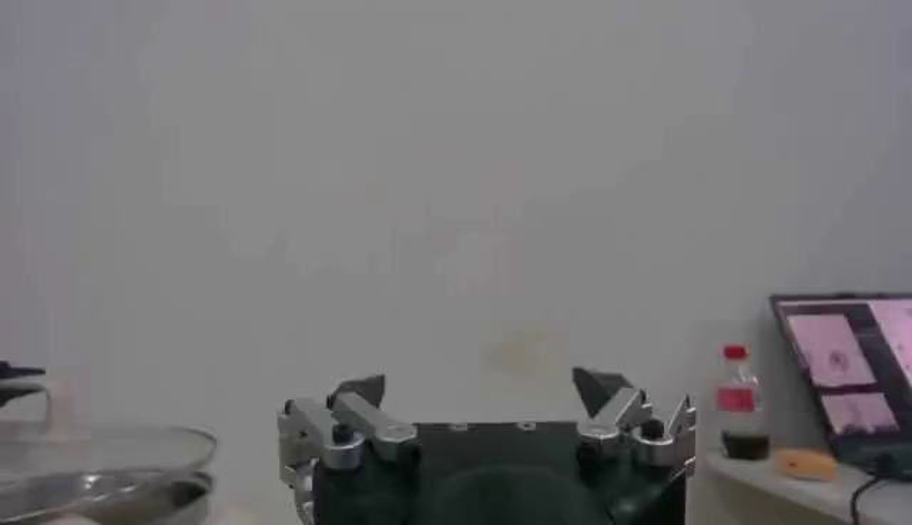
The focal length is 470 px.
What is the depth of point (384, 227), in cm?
73.0
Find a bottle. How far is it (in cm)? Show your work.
Pixel: (745, 434)
Endpoints: (733, 346), (747, 458)
Size in pixels = √((747 − 733)² + (458 − 346)²) = 113 px
True size ≈ 16.8 cm
Distance = focal length × true size / size in pixels = 470 × 16.8 / 113 = 69.9 cm
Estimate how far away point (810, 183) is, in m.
0.863
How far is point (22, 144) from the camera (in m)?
0.627
